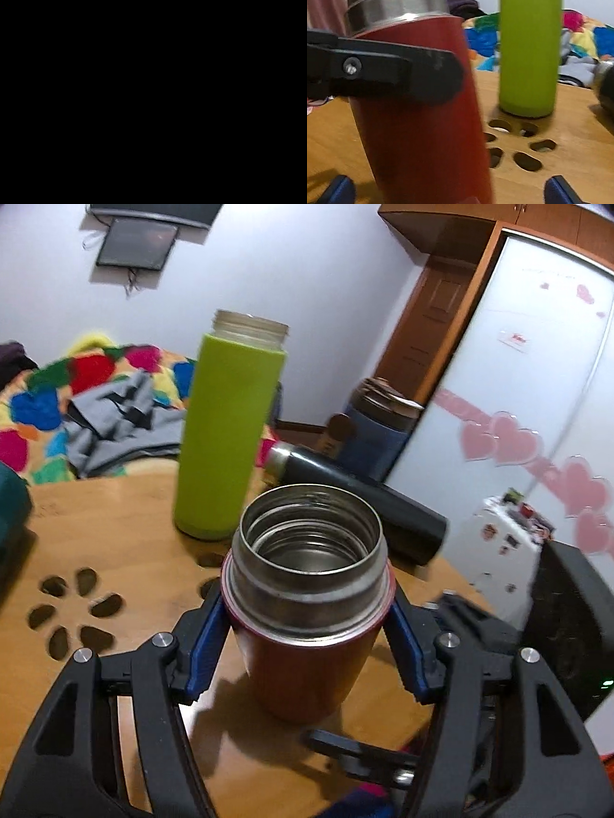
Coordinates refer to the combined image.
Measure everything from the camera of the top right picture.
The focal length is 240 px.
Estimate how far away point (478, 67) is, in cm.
72.5
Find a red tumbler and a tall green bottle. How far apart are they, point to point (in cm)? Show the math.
Red tumbler: at (425, 127), depth ~ 9.1 cm
Tall green bottle: at (528, 26), depth ~ 19.5 cm
Difference across the image ~ 11.5 cm
Depth difference = 19.5 - 9.1 = 10.4 cm
Distance = sqrt(difference across the image**2 + depth difference**2) = sqrt(11.5**2 + 10.4**2) = 15.5 cm
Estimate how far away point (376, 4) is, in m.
0.084
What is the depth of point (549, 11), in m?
0.183
